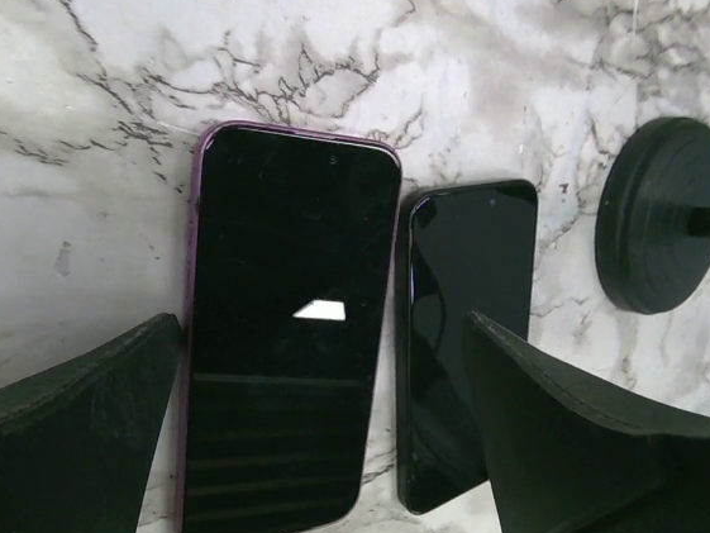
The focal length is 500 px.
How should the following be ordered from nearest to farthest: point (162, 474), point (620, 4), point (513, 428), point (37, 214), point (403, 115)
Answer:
1. point (513, 428)
2. point (37, 214)
3. point (162, 474)
4. point (403, 115)
5. point (620, 4)

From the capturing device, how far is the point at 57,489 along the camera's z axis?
8.4cm

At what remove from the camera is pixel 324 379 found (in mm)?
179

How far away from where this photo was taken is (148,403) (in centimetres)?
12.3

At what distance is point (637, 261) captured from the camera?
10.18 inches

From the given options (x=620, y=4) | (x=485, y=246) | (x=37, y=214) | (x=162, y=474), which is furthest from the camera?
(x=620, y=4)

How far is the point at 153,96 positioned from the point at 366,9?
7.7 centimetres

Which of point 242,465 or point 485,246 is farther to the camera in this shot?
point 485,246

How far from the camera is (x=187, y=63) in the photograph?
13.9 cm

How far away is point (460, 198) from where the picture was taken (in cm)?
19.3

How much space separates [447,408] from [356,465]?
0.161ft

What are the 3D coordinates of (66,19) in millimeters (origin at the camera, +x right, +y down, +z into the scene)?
(-73, -62, 121)

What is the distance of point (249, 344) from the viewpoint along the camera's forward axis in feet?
0.522

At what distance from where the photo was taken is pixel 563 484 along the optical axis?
0.082 metres

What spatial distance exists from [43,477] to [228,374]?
7.8cm

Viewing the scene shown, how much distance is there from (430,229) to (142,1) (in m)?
0.118

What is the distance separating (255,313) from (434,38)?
11.9 centimetres

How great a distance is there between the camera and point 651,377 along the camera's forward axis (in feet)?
1.092

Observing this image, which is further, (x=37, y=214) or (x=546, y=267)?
(x=546, y=267)

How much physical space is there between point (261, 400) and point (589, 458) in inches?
4.52

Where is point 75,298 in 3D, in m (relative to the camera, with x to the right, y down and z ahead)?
(-0.078, 0.009, 0.136)

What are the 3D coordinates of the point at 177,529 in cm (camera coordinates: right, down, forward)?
(-5.9, 8.8, 16.3)
